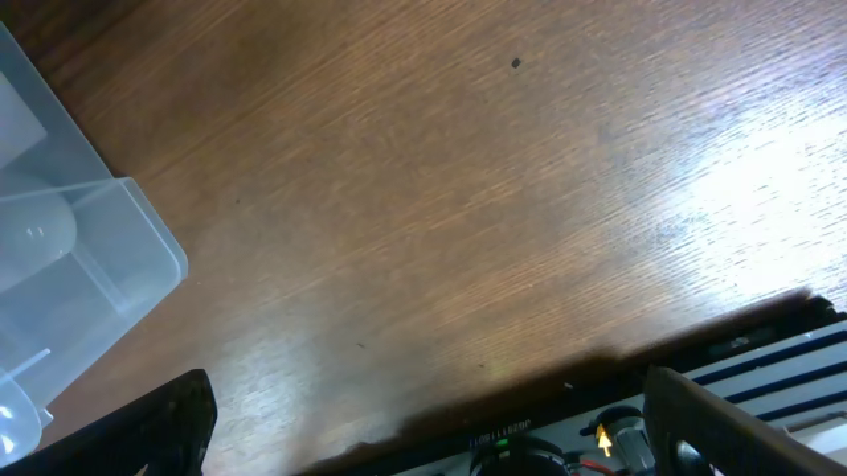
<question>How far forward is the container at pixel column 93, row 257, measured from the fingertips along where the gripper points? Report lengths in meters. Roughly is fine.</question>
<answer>Looks like 0.18 m.</answer>
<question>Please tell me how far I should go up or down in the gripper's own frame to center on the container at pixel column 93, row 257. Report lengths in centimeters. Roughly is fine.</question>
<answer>You'd move 6 cm down.</answer>
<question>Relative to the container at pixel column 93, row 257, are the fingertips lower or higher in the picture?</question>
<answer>In the picture, the fingertips appear lower than the container at pixel column 93, row 257.</answer>
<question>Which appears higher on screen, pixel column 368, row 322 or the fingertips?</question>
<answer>Pixel column 368, row 322 is higher in the shot.</answer>
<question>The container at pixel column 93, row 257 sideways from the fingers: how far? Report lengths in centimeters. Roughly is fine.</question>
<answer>From here, 22 cm to the left.</answer>
